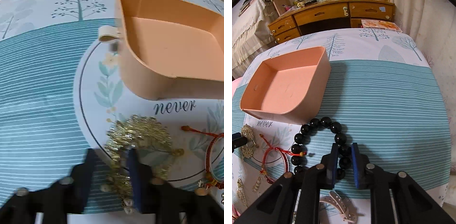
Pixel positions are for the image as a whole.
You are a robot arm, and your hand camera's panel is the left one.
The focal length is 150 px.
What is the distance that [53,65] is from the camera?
15.3cm

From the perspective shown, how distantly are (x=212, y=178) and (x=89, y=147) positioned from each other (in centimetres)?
13.4

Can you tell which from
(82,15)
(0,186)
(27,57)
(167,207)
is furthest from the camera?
(82,15)

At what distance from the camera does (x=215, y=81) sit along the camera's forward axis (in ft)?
0.349

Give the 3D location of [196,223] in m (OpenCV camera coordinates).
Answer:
(0.041, 0.053, 0.047)

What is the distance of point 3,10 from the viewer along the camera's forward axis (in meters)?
0.190

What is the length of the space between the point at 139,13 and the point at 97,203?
0.760 ft

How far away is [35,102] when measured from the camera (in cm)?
14.0

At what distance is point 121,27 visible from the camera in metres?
0.115

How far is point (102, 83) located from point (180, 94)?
0.256 ft

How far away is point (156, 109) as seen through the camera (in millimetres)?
143

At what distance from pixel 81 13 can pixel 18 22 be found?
0.109m

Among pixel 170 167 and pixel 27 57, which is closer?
pixel 170 167

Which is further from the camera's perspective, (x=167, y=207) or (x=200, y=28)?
(x=200, y=28)

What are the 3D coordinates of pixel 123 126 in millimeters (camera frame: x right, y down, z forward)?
(10, 13, 130)

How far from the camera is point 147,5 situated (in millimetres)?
155

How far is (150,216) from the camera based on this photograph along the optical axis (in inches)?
4.47

